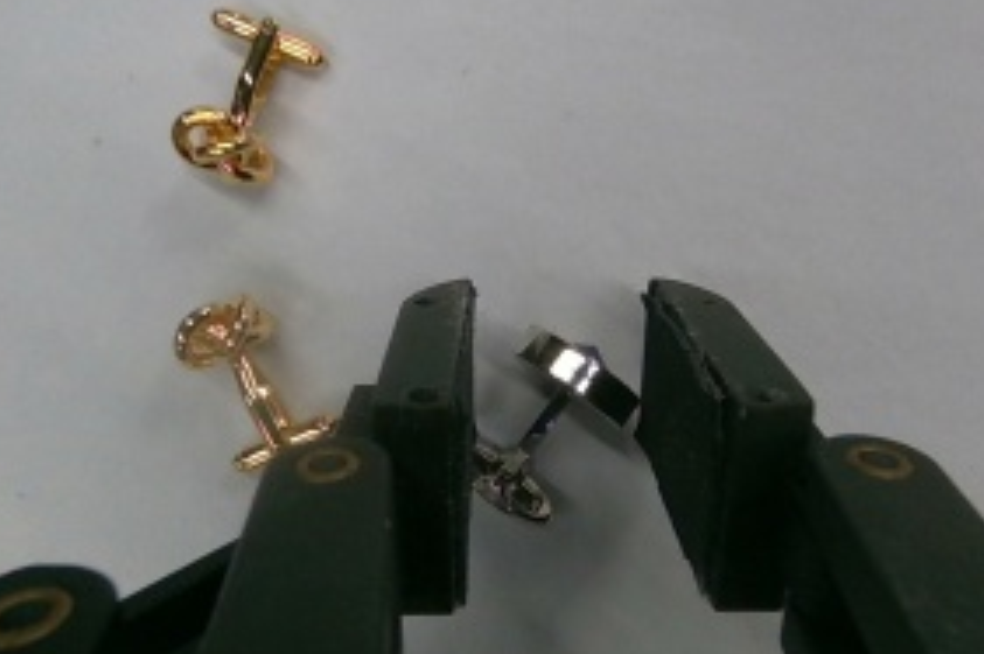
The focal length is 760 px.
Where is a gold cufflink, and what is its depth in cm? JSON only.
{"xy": [215, 141], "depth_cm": 10.9}
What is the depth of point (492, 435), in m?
0.11
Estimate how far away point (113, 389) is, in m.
0.12
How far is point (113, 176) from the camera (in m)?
0.12
